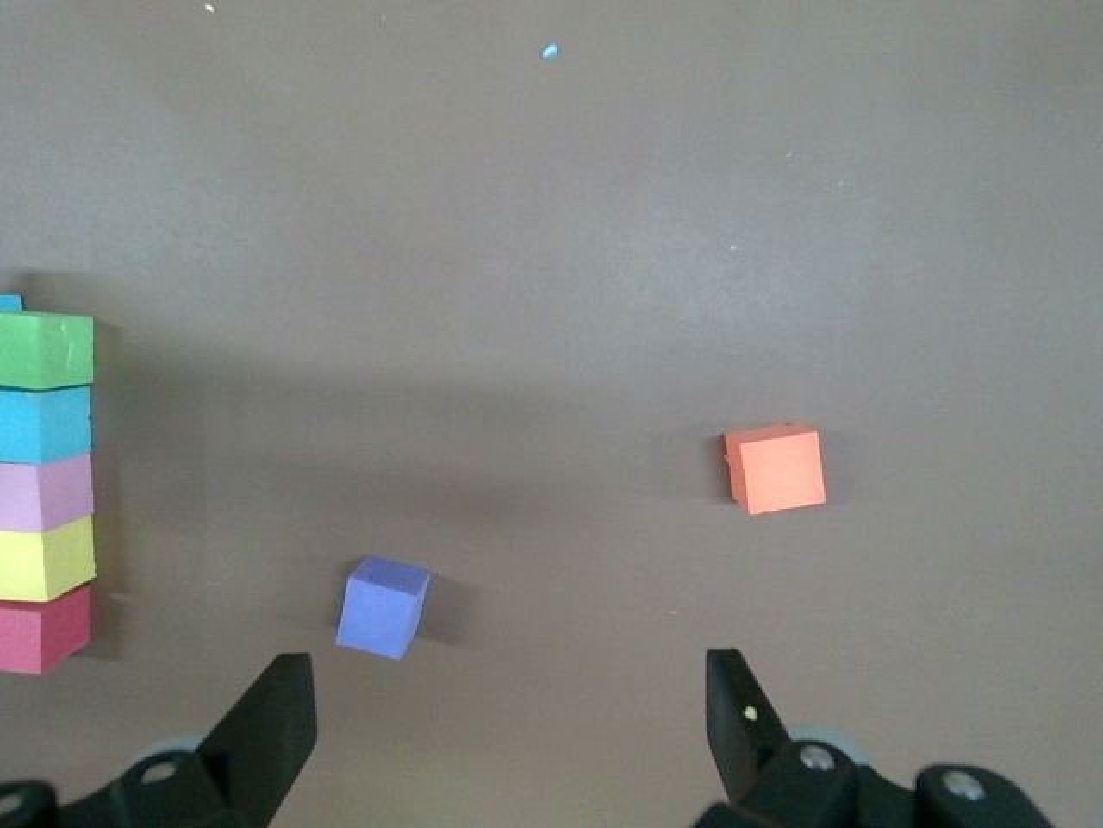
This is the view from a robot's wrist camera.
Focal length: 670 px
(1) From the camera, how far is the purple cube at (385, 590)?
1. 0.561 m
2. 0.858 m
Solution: 1.
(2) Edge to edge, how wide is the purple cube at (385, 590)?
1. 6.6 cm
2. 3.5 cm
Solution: 1.
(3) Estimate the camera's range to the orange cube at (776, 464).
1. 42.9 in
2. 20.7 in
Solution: 2.
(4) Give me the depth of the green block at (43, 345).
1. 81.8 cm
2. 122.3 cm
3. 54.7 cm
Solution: 3.
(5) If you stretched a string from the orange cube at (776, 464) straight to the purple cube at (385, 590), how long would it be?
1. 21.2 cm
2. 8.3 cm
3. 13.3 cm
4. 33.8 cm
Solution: 4.
